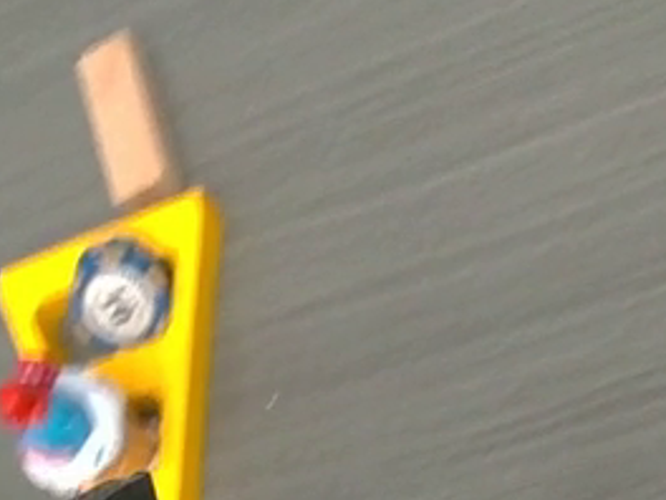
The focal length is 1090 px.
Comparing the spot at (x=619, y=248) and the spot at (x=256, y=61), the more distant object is the spot at (x=256, y=61).
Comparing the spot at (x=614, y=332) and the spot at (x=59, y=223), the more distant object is the spot at (x=59, y=223).
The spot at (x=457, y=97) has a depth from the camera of 42.3cm.
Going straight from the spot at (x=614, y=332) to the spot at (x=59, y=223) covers 24.4cm.
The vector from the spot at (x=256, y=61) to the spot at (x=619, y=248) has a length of 17.8cm.
